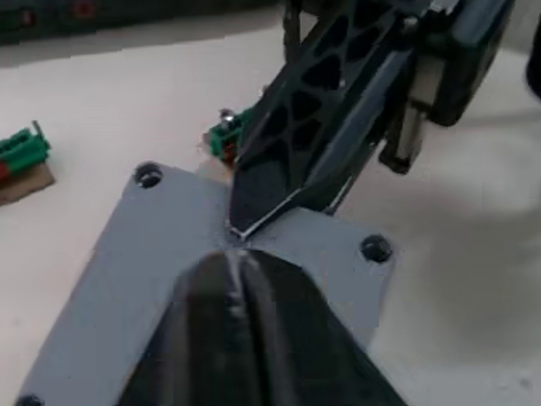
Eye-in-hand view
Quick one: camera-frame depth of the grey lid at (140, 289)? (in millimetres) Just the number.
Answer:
148
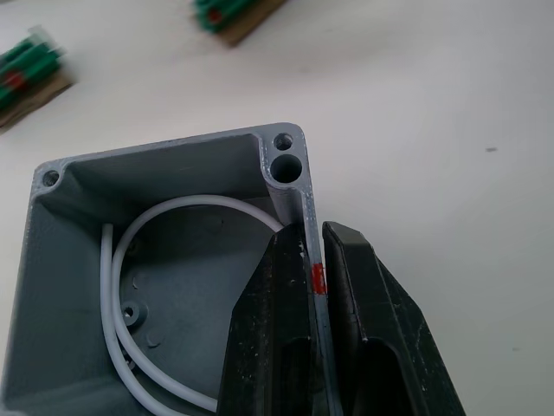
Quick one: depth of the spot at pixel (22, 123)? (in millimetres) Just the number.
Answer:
157
